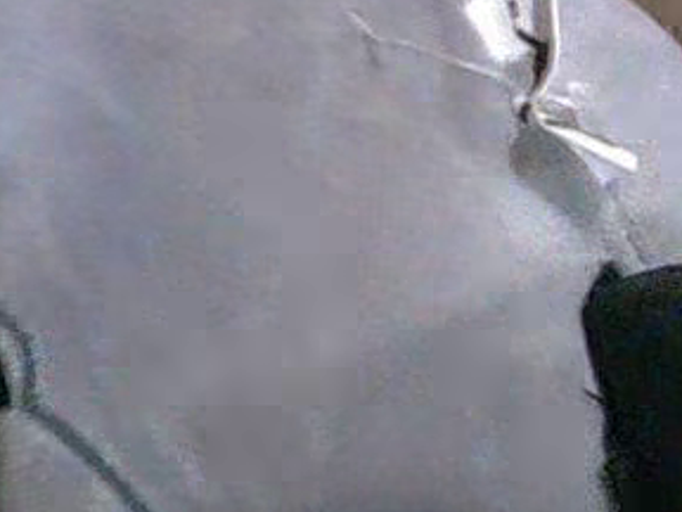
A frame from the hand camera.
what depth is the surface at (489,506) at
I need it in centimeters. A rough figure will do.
approximately 10 centimeters
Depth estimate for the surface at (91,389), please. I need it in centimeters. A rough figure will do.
approximately 11 centimeters
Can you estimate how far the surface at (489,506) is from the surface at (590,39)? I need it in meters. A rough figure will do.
approximately 0.05 meters
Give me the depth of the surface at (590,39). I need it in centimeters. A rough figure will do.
approximately 11 centimeters
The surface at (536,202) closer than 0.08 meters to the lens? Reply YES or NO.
NO
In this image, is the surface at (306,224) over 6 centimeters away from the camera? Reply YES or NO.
YES
